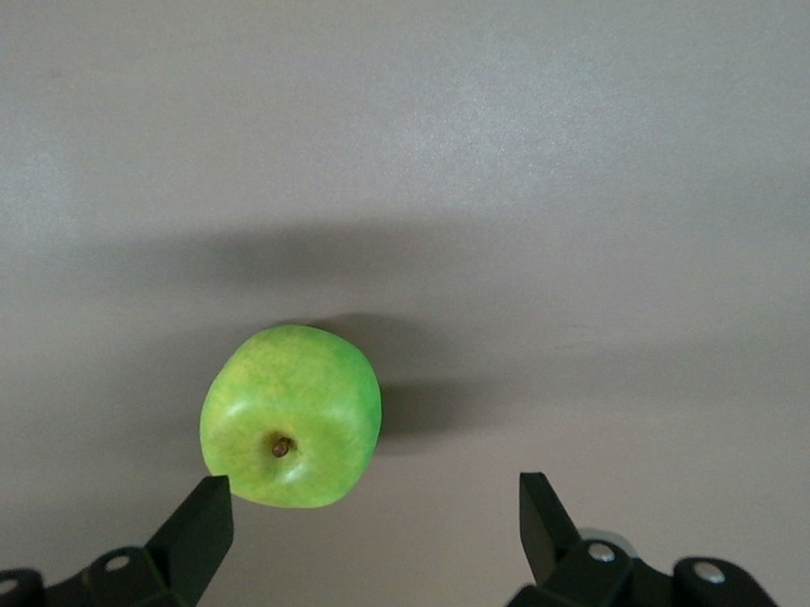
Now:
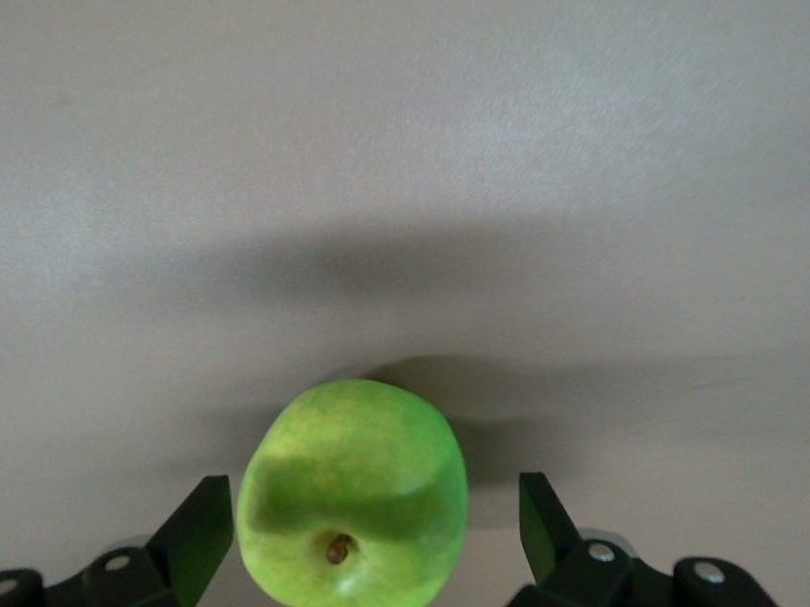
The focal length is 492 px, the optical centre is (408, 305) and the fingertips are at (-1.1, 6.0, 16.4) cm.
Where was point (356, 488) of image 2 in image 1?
[299, 397]
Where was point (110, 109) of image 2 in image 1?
[98, 85]
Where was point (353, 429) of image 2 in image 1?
[298, 356]
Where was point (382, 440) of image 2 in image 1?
[320, 365]
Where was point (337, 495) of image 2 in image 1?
[284, 402]
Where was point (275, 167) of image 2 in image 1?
[241, 153]
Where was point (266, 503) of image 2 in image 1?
[228, 408]
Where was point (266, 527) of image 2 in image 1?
[226, 427]
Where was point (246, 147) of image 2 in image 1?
[217, 133]
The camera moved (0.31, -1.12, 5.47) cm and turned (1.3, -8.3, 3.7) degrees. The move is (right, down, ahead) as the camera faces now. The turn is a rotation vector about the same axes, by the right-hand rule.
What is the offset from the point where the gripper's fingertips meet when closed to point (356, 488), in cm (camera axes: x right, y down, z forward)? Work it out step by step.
Same point in image 1: (299, 397)
Lens distortion: small
Without the rotation = (299, 397) rotated by (-1.3, 8.3, -3.7) degrees = (378, 411)
Parallax in y = 411 - 488 = -77 px
Pixels from centre = 411 - 305 = 106 px
Depth = (focal length * move down - pixels from centre * move ahead) / parallax = (492 * (-1.12) - 106 * 5.47) / (-77) = (-551.04 - 579.82) / (-77) = -1130.86 / (-77) = 14.7 cm
Right of the camera = (x - centre x) * depth / focal length = (356 - 408) * 14.7 / 492 = -1.6 cm
Down from the camera = (y - centre y) * depth / focal length = (488 - 305) * 14.7 / 492 = 5.5 cm
Offset = (right, down, depth) - fingertips = (-1.6, 5.5, 14.7) - (-1.1, 6.0, 16.4) = (-0.5, -0.5, -1.7) cm
Between the fingers? yes
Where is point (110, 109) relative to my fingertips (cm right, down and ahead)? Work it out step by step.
Same point in image 1: (98, 85)
Lens distortion: small
Without the rotation = (98, 85) rotated by (-1.3, 8.3, -3.7) degrees = (180, 131)
Parallax in x = 180 - 110 = 70 px
Pixels from centre = 180 - 408 = -228 px
Depth = (focal length * move right - pixels from centre * move ahead) / parallax = (492 * 0.31 - (-228) * 5.47) / 70 = (152.52 - (-1247.16)) / 70 = 1399.68 / 70 = 20.0 cm
Right of the camera ~ -12.3 cm
Down from the camera ~ -8.1 cm
Offset = (right, down, depth) - fingertips = (-12.3, -8.1, 20.0) - (-1.1, 6.0, 16.4) = (-11.2, -14.1, 3.6) cm
Between the fingers? no
